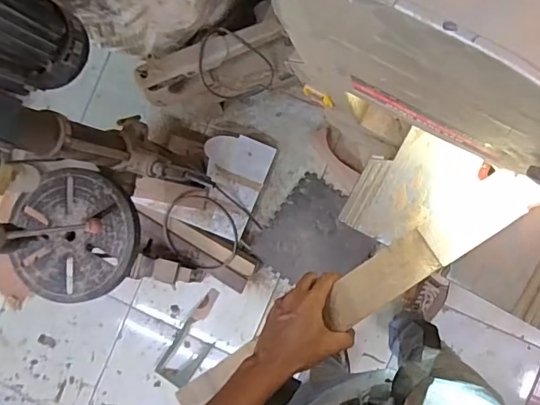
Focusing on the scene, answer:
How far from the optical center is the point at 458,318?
1.23 meters

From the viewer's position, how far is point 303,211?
1.35 meters

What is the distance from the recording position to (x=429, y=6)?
0.23 metres

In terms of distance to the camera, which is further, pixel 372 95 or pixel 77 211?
pixel 77 211

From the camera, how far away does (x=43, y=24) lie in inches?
29.63

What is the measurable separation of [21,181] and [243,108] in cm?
72.1

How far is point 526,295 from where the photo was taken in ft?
1.71

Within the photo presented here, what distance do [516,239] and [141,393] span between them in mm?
1271

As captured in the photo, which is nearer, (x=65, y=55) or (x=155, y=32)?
(x=65, y=55)

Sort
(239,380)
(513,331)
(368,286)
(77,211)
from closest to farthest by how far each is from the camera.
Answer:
1. (239,380)
2. (368,286)
3. (77,211)
4. (513,331)

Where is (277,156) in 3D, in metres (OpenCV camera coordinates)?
(0.038, -0.139, 1.411)

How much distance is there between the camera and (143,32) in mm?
1271

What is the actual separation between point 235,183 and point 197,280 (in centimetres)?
31.4

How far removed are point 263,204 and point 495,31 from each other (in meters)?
1.20

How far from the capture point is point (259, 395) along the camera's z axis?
0.49 metres

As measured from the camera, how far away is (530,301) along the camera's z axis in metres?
0.52

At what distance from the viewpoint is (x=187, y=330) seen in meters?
1.44

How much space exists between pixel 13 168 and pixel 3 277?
86.6cm

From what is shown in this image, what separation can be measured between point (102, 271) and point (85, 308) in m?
0.58

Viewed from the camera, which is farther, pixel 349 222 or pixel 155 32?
pixel 155 32

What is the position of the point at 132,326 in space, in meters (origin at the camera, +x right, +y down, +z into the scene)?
(-0.394, 0.374, 1.490)

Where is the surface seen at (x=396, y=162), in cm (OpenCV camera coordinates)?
(16.7, -5.2, 57.7)

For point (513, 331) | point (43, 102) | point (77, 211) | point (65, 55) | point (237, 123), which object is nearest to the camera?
point (65, 55)
